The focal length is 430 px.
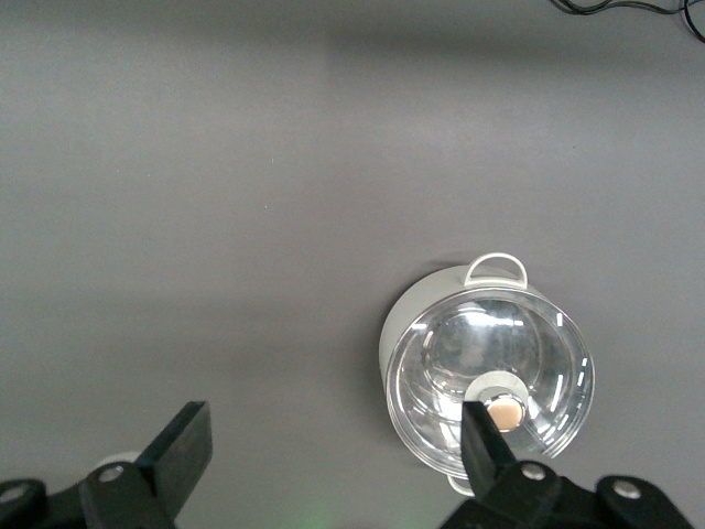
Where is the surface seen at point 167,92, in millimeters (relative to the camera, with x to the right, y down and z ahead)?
(-248, -230, 559)

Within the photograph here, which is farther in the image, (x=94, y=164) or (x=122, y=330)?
(x=122, y=330)

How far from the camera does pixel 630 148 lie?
1.851 feet

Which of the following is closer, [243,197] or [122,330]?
[243,197]

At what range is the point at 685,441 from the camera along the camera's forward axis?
645 mm

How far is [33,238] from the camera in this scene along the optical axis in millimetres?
598

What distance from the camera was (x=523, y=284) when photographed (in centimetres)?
48.3

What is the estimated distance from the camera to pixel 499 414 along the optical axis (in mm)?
439

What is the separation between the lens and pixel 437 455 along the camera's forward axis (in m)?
0.504

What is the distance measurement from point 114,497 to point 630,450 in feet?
2.518

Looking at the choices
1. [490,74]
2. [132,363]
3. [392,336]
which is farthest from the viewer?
[132,363]

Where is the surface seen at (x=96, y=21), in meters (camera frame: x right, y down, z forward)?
(-0.334, -0.315, 0.544)

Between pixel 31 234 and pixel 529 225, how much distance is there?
69.8cm

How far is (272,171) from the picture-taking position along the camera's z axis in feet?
1.893

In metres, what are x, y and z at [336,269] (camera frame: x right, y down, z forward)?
(-0.027, 0.005, 0.601)

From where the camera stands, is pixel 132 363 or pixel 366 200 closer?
pixel 366 200

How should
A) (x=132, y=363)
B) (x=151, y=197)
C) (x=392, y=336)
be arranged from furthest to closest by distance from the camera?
(x=132, y=363) > (x=151, y=197) > (x=392, y=336)

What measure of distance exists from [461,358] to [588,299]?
0.203m

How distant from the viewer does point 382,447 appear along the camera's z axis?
0.654 metres

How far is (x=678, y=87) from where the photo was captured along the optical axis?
0.549 metres

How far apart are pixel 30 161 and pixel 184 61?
25.6 cm

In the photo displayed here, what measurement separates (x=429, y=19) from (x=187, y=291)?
0.490 meters

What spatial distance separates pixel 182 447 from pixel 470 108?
0.544 meters
